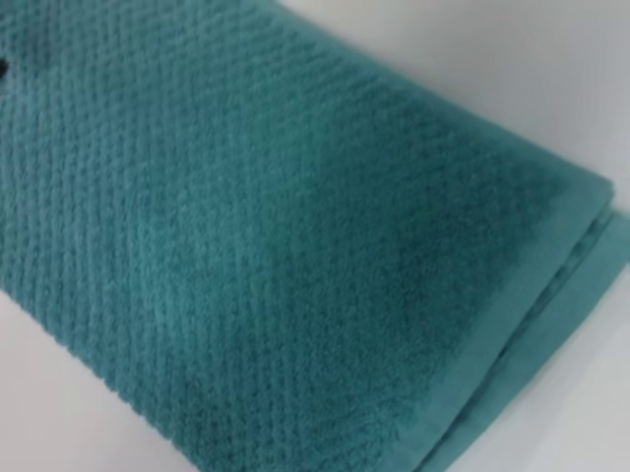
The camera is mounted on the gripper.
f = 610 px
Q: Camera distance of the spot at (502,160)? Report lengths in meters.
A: Depth: 0.252 m.
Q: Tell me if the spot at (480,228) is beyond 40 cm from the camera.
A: No.
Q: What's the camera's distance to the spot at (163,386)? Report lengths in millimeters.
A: Around 275 mm.
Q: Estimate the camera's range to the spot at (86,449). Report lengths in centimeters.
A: Estimated at 28.8 cm.
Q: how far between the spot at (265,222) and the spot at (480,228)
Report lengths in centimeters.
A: That's roughly 9.1 cm.
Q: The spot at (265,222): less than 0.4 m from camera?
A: Yes.
